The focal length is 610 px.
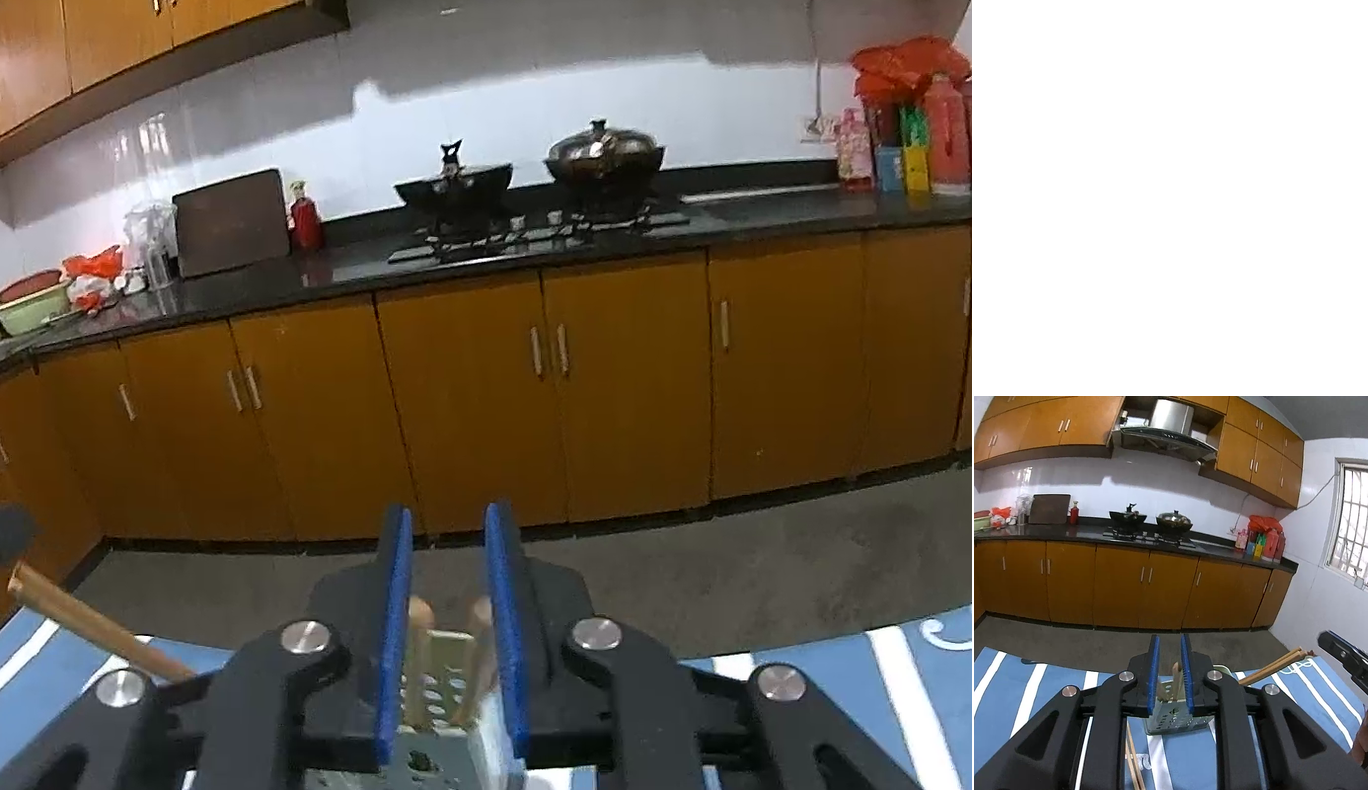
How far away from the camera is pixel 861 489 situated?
4.859 feet

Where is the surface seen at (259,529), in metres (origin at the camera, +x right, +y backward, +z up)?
(-0.654, -1.646, -0.397)

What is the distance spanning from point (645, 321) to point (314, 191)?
114.2cm

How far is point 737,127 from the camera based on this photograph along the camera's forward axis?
1638 mm

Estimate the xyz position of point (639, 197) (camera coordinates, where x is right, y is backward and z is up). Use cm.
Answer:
(40.0, -147.4, 50.3)

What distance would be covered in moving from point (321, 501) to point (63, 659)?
3.725 feet

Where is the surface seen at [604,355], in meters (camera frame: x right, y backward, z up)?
(0.271, -1.368, 0.090)

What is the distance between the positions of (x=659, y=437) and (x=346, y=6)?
5.112ft

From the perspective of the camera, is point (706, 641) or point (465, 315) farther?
point (465, 315)

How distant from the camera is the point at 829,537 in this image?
134.7cm

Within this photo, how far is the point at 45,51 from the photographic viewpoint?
1.302 m

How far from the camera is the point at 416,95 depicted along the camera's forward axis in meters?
1.683

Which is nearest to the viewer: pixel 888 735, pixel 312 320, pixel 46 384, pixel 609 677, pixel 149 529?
pixel 609 677

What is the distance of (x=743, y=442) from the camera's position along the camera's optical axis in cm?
143.4

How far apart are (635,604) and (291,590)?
2.931ft

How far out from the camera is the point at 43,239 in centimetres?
193.0

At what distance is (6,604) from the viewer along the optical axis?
1.231 m

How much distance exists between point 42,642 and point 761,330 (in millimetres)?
1453

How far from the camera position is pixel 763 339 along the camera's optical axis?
4.351 ft

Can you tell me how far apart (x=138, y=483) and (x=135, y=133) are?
1.241m

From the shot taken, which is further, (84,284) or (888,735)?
(84,284)

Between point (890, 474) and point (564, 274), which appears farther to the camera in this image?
point (890, 474)

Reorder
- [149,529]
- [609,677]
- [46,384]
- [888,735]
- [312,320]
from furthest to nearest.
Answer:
[149,529], [46,384], [312,320], [888,735], [609,677]
